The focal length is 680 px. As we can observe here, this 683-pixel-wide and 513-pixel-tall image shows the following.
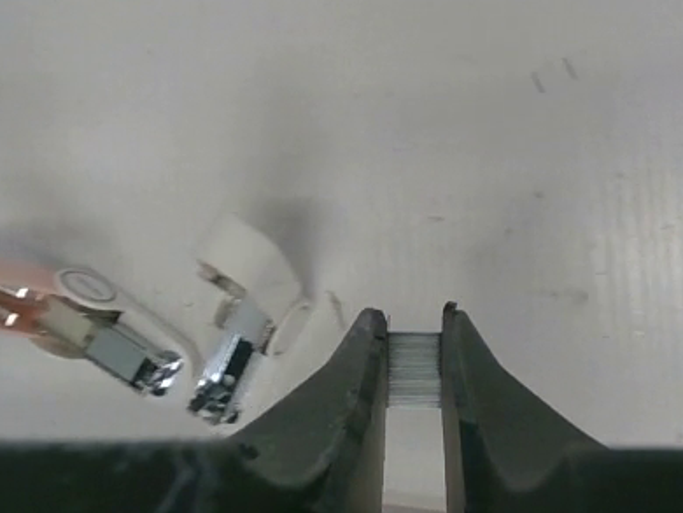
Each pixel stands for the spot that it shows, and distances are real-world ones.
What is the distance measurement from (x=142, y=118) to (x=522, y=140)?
0.148 m

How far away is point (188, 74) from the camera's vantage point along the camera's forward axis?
0.889ft

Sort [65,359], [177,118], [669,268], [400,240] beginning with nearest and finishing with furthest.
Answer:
[669,268], [400,240], [177,118], [65,359]

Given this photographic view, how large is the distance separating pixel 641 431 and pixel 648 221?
2.94 inches

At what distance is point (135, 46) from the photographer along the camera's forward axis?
27.6cm

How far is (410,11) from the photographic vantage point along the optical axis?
9.62 inches

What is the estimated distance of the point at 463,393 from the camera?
0.315 feet

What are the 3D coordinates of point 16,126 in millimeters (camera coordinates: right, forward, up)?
(-132, 294, 53)

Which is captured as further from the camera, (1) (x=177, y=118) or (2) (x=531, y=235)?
(1) (x=177, y=118)

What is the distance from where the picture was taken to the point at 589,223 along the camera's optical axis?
23.2 centimetres

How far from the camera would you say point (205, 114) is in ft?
0.886

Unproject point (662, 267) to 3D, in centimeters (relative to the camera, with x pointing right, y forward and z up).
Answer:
(11.1, 22.5, -0.4)

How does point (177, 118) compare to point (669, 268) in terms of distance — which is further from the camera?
point (177, 118)

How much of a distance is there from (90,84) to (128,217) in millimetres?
55

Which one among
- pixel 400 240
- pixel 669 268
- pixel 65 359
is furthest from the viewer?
pixel 65 359

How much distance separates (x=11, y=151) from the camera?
0.970 feet

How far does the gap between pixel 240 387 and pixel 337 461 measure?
197 mm

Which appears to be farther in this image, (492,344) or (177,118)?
(177,118)

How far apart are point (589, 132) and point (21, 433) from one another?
0.260 metres

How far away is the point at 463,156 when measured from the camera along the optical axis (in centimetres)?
24.3

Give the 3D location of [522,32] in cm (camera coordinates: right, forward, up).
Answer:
(6.4, 23.3, 7.9)

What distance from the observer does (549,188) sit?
9.24 inches
